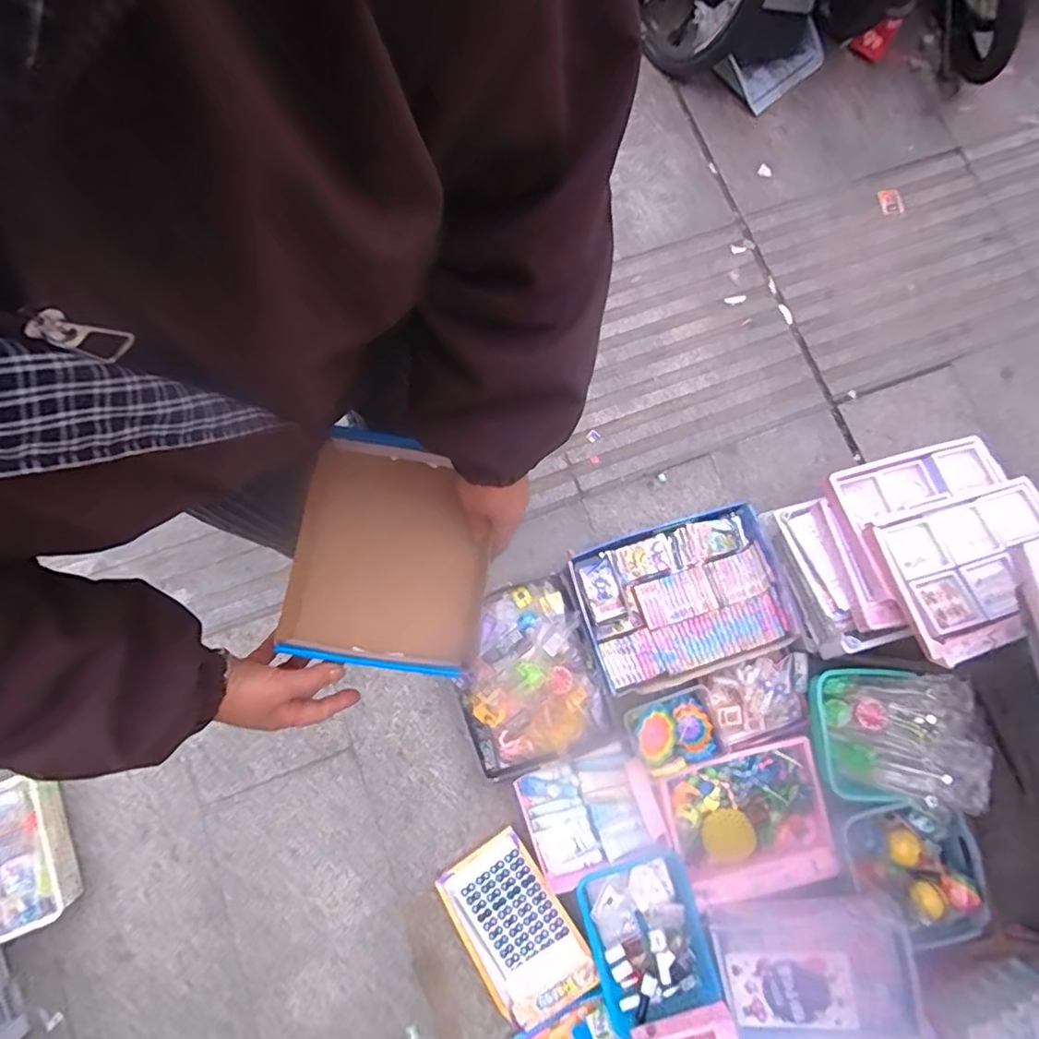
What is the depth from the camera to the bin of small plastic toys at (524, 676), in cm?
113.0
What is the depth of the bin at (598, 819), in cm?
108.5
